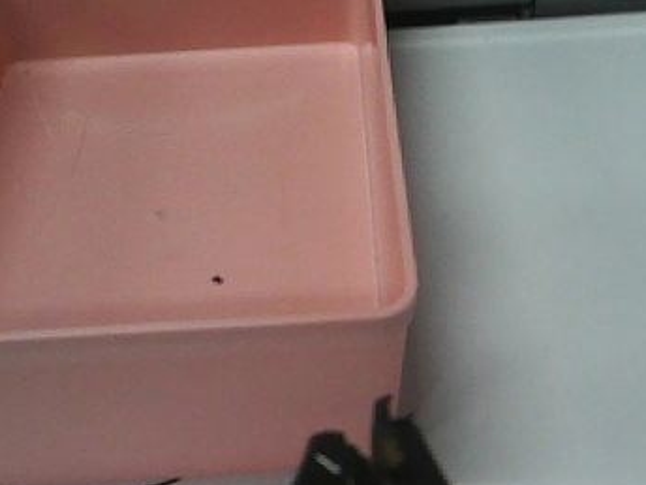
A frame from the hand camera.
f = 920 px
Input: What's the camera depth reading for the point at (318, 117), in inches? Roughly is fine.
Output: 21 inches.
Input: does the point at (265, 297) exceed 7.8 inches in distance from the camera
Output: Yes.
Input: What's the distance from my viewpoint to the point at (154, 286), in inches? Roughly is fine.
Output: 17 inches.
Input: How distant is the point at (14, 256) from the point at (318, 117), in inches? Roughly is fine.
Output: 7 inches.
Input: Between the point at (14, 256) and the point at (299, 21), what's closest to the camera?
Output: The point at (14, 256).
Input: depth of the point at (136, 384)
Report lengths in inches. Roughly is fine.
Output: 12 inches.
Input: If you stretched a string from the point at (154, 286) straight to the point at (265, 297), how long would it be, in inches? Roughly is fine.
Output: 2 inches.
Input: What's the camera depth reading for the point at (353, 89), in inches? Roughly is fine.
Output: 21 inches.
